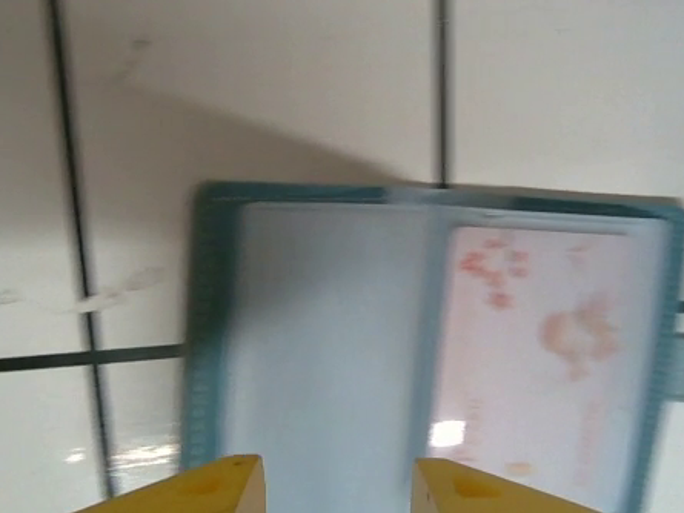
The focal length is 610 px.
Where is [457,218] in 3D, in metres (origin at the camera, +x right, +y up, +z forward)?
(0.033, 0.011, 0.175)

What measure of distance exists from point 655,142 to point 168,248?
0.145 meters

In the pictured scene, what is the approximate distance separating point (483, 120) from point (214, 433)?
11.8 centimetres

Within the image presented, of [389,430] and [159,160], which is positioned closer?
[159,160]

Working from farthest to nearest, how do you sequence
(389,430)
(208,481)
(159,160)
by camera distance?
(389,430), (159,160), (208,481)

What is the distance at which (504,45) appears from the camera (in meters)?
0.170

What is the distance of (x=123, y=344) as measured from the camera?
16.6cm

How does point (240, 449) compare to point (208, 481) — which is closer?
point (208, 481)

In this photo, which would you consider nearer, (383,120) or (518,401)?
(383,120)

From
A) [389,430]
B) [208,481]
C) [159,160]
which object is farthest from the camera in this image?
[389,430]

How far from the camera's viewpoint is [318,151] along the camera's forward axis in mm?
166

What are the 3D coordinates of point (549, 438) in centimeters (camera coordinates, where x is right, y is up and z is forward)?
(6.5, -5.7, 19.2)

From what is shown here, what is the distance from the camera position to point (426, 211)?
0.173 metres

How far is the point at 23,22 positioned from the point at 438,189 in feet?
0.380

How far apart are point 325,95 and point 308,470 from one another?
0.109m

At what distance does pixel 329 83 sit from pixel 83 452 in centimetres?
12.3

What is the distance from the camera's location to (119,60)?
0.153m

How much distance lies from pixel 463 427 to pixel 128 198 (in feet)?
0.390

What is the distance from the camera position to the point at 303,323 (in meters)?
0.173

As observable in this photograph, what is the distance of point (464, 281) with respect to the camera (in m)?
0.179

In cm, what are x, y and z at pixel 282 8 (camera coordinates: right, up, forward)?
(-1.6, 6.5, 15.8)

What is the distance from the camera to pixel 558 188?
179 mm

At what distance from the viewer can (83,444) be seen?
168 millimetres
